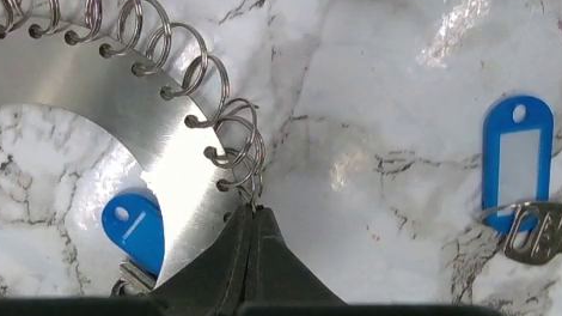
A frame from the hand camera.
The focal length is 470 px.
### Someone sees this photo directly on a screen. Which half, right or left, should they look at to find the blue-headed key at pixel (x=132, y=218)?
Left

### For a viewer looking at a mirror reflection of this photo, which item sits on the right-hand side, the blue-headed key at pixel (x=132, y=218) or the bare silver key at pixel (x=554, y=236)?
The blue-headed key

